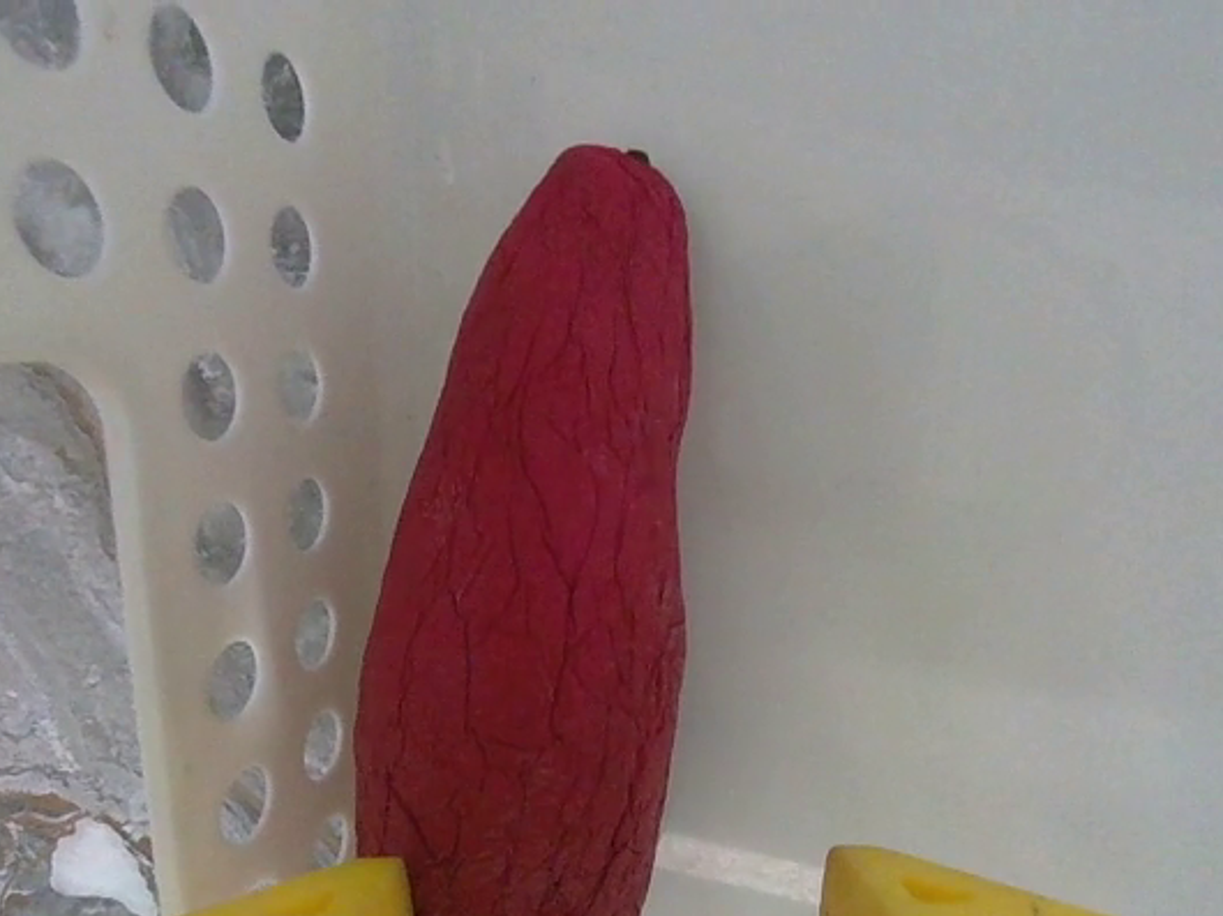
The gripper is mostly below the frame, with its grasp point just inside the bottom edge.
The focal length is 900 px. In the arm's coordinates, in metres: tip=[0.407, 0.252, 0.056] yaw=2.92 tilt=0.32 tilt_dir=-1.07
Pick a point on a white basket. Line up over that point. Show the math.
White basket: pixel (1011, 485)
Going straight down, the gripper lands at: (617, 895)
Gap right in the image ~ 0.041 m
Gap up in the image ~ 0.039 m
Image right, in the arm's axes = (cos(yaw), sin(yaw)) = (cos(2.92), sin(2.92)) = (-0.976, 0.220)
Image up, in the arm's axes = (-sin(yaw), cos(yaw)) = (-0.220, -0.976)
Move = gap right * image right + gap up * image up = 0.041 * (-0.976, 0.220) + 0.039 * (-0.220, -0.976) = (-0.049, -0.029) m
Target = tip + move = (0.407, 0.252) + (-0.049, -0.029) = (0.358, 0.223) m
Distance to move = sqrt((-0.049)**2 + (-0.029)**2) = 0.057 m
Lined up before the move (within 0.02 m)? 0.057 >= 0.02, so no
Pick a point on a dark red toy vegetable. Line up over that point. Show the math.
Dark red toy vegetable: pixel (524, 656)
Going straight down, the gripper lands at: (617, 895)
Gap right in the image ~ -0.008 m
Gap up in the image ~ 0.027 m
Image right, in the arm's axes = (cos(yaw), sin(yaw)) = (cos(2.92), sin(2.92)) = (-0.976, 0.220)
Image up, in the arm's axes = (-sin(yaw), cos(yaw)) = (-0.220, -0.976)
Move = gap right * image right + gap up * image up = -0.008 * (-0.976, 0.220) + 0.027 * (-0.220, -0.976) = (0.002, -0.028) m
Target = tip + move = (0.407, 0.252) + (0.002, -0.028) = (0.409, 0.224) m
Distance to move = sqrt(0.002**2 + (-0.028)**2) = 0.028 m
Lined up before the move (within 0.02 m)? 0.028 >= 0.02, so no
